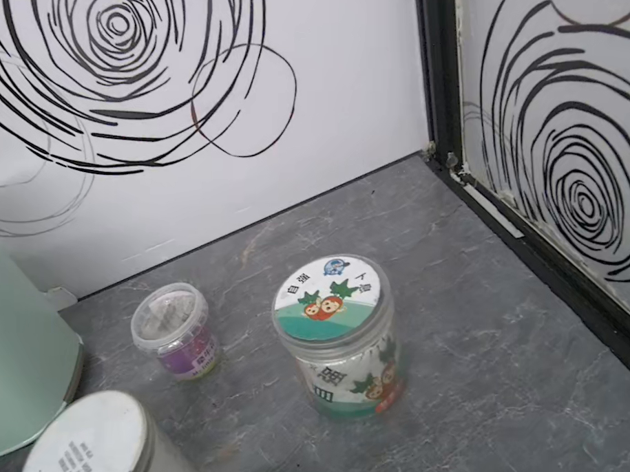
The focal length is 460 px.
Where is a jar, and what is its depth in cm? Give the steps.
Position in the image: (335, 298)
Opposite edges: (285, 346), (394, 327)
Apparent size = √((394 - 285)² + (346 - 327)²) = 111 px
Real size ≈ 7.1 cm
Distance from the camera = focal length · real size / apparent size = 460 · 7.1 / 111 = 29.4 cm
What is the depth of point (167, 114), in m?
0.512
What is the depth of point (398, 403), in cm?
34.1
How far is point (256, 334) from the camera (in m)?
0.439
